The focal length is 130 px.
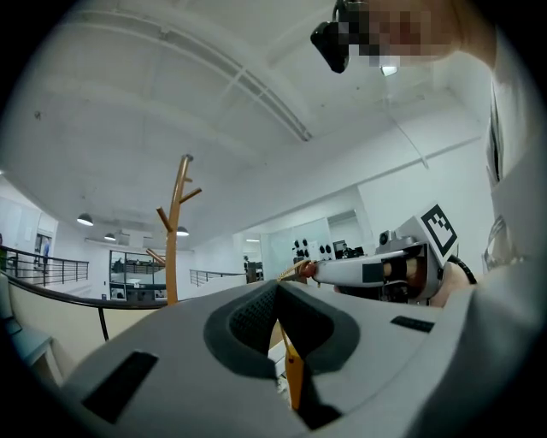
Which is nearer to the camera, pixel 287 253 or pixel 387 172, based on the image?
pixel 387 172

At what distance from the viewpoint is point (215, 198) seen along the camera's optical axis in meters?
4.246

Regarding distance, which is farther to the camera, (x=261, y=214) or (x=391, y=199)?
(x=261, y=214)

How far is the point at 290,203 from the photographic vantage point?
7.963 feet

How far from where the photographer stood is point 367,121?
1.655m

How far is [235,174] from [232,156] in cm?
62.5

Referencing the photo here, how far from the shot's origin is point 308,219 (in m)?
4.116

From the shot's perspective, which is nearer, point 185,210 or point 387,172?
point 387,172

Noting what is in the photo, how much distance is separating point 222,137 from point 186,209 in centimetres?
330.3

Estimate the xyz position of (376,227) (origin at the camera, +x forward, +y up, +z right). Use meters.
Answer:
(1.480, -0.127, 1.361)

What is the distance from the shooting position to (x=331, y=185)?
6.414ft

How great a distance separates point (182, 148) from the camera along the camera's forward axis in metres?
2.232

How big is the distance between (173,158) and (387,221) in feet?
13.935

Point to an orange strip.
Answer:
[293,376]

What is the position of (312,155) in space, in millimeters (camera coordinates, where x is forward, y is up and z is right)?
(2252, 1183, 697)

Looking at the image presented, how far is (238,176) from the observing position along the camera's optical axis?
3.470 meters

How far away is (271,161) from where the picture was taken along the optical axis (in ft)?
9.568

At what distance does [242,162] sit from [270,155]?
71.8cm
